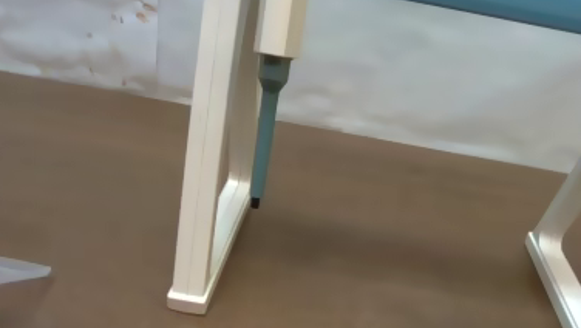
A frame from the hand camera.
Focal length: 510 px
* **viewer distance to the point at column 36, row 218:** 40 centimeters
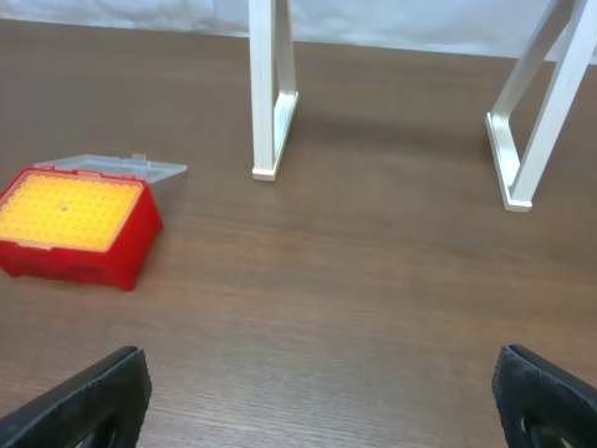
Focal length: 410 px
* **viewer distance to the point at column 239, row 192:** 45 centimeters
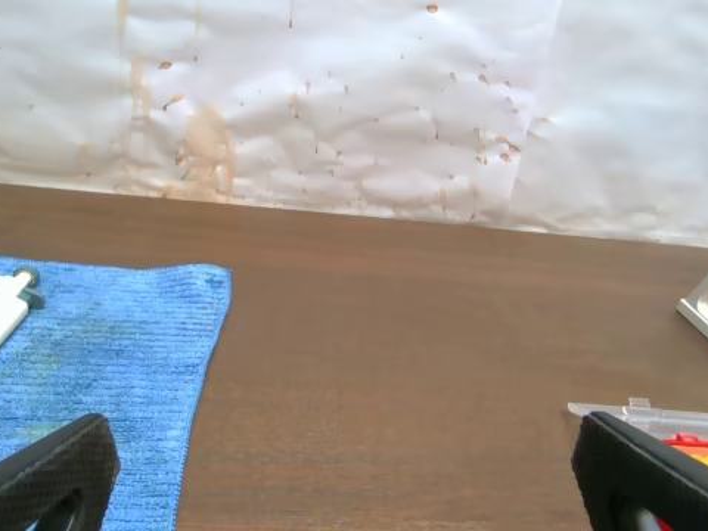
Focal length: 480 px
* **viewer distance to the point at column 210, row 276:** 43 centimeters
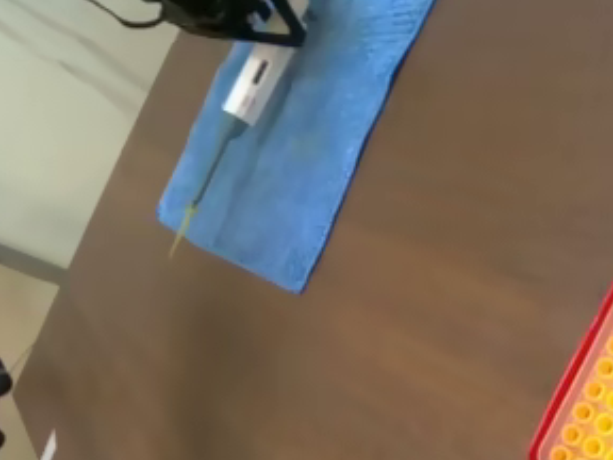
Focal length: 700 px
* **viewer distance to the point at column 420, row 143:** 47 centimeters
